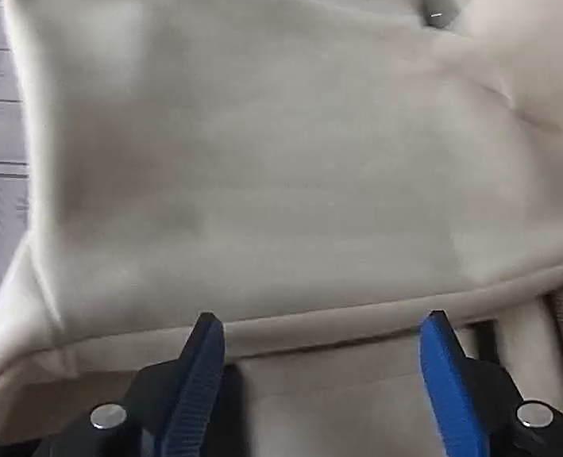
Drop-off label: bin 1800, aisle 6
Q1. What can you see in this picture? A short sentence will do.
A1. I can see a cream piece of cloth, two black gripper fingers with blue pads, a bit of a greyish lined surface and a small dark object at the top.

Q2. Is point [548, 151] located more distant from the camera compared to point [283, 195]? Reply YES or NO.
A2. YES

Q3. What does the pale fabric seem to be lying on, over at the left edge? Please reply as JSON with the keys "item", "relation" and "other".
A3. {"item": "pale fabric", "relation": "on", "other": "greyish surface with dark lines"}

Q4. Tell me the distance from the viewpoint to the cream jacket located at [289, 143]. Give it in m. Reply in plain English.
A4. Looks like 0.183 m.

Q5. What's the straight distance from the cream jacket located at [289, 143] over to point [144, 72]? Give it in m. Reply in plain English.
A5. 0.062 m or so.

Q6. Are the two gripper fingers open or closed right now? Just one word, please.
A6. Open

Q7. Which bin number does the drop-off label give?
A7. The label gives bin 1800.

